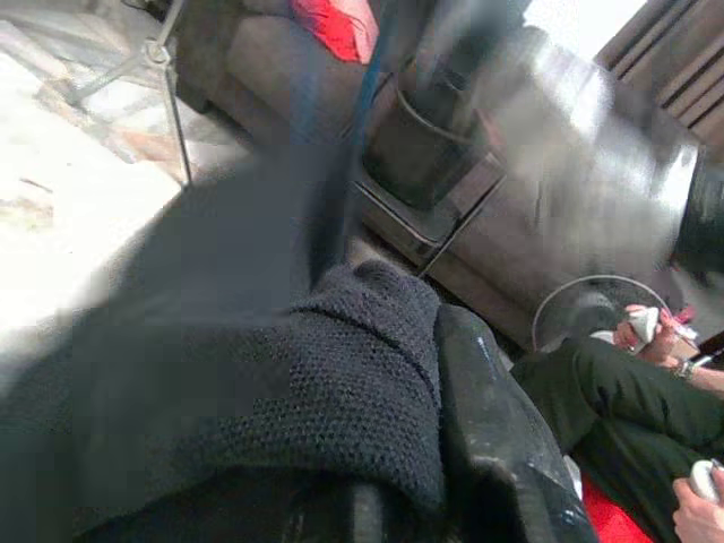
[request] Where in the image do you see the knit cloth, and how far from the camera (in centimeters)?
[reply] x=338, y=361, 6 centimeters
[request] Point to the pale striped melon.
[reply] I can't tell, because I don't see any pale striped melon.
